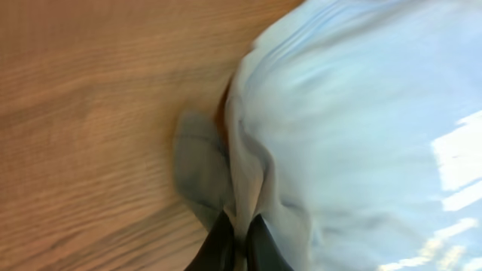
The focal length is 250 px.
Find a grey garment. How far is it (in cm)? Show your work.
Location: (203, 184)
Endpoints: (175, 173), (229, 166)
Apparent size = √((229 − 175)² + (173 − 166)²) = 54 px
True size ≈ 4.2 cm
Distance from the camera = focal length × true size ÷ apparent size = 250 × 4.2 ÷ 54 = 19.4 cm
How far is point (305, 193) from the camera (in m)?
0.207
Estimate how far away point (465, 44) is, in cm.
21.5
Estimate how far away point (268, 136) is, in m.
0.199
